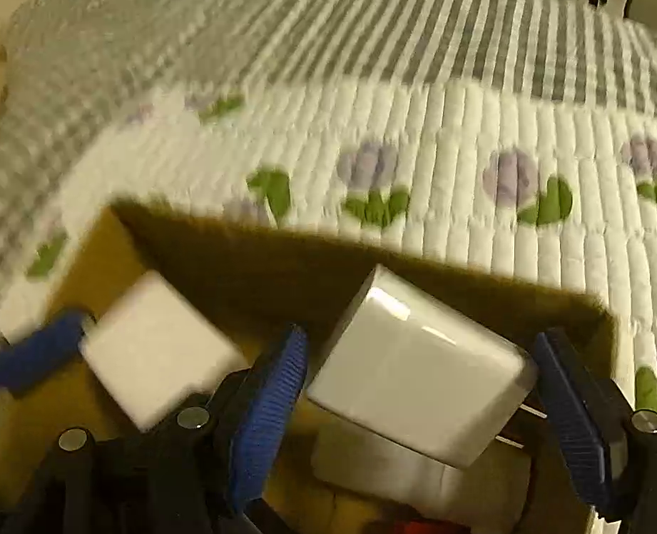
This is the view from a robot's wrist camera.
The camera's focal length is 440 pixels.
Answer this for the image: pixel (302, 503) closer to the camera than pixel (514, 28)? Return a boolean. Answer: True
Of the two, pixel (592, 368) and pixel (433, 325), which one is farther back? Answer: Pixel (592, 368).
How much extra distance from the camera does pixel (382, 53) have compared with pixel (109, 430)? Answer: 14.4 centimeters.
